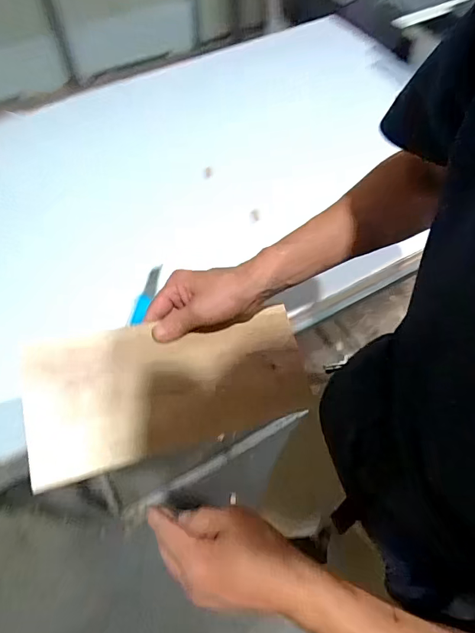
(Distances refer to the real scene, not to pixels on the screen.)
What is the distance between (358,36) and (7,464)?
123.1cm

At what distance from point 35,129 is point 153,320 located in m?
0.764

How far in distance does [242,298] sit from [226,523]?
20.2cm

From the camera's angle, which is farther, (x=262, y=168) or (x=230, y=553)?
(x=262, y=168)

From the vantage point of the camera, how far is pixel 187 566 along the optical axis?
33.0 centimetres

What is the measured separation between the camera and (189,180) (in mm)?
1211

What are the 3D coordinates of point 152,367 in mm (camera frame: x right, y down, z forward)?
(-88, 52, 413)

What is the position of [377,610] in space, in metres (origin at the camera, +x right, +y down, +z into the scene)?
(0.102, 0.214, 0.310)

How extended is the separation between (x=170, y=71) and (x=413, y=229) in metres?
0.827

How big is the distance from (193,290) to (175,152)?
85.7 centimetres

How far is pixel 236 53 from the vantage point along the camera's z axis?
3.273ft

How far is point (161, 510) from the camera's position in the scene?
38.4cm

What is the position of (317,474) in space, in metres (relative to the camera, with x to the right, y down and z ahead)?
(0.144, 0.284, 0.746)

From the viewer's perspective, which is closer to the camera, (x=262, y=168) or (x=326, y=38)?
(x=326, y=38)

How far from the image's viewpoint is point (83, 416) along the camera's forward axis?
0.371 m

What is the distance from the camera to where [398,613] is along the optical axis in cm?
31.4

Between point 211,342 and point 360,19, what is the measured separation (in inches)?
43.79

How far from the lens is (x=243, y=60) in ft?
3.304

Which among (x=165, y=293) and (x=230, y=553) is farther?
(x=165, y=293)

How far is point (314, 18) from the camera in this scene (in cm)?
108.4

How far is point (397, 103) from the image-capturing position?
1.070ft

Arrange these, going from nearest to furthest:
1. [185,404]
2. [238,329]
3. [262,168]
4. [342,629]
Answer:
[342,629]
[185,404]
[238,329]
[262,168]

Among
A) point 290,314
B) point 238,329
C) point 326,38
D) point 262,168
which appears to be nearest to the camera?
point 238,329
